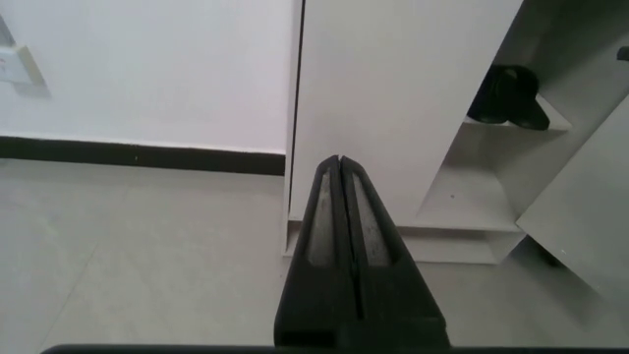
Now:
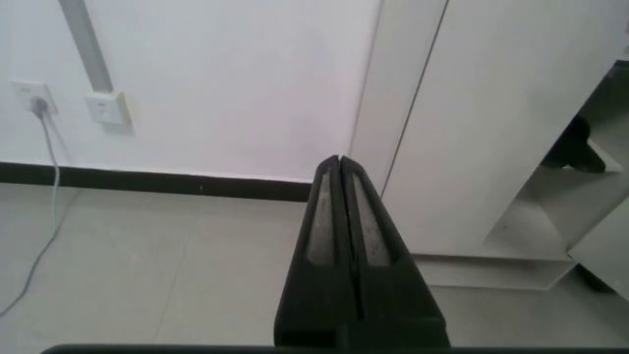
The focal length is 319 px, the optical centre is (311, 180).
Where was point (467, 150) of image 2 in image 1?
[375, 96]
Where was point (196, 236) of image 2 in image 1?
[121, 206]
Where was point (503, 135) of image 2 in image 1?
[414, 76]
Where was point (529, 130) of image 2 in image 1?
[443, 70]
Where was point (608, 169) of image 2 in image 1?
[553, 127]
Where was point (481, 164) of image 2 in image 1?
[395, 113]
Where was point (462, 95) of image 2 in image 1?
[353, 24]
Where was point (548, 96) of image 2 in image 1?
[458, 26]
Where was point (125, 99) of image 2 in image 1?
[31, 55]
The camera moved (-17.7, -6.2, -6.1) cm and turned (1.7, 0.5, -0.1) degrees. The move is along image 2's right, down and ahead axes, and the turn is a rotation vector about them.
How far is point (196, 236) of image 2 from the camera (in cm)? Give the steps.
Match in image 1: (121, 206)
Lens distortion: small
Without the rotation = (121, 206) rotated by (-1.7, -0.5, 0.1) degrees = (117, 215)
Disparity in x = 117 − 196 = -79 px
Pixels from centre = 117 − 311 = -194 px
Depth = (focal length × move right − pixels from centre × move ahead) ÷ disparity = (319 × (-17.7) − (-194) × (-6.1)) ÷ (-79) = (-5646.3 − 1183.4) ÷ (-79) = -6829.7 ÷ (-79) = 86.5 cm
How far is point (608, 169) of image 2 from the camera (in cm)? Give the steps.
Match in image 1: (553, 127)
Lens distortion: too large to triangulate
Depth ≈ 66.3 cm
